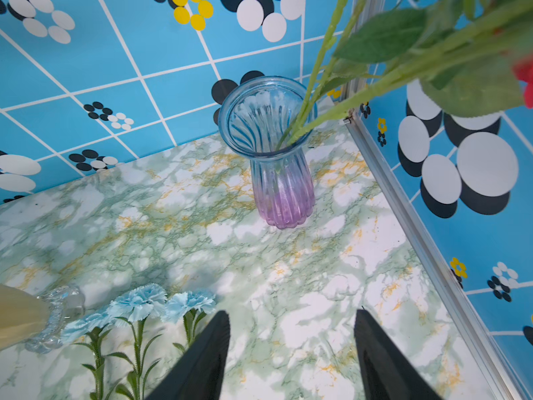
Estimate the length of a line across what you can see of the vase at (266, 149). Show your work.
Actual size ≈ 21.0 cm
Edges: (259, 77), (275, 225)
Size in pixels = √((275 − 259)² + (225 − 77)²) = 149 px
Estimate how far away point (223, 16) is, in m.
0.351
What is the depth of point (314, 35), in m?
0.420
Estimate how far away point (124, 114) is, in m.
0.419
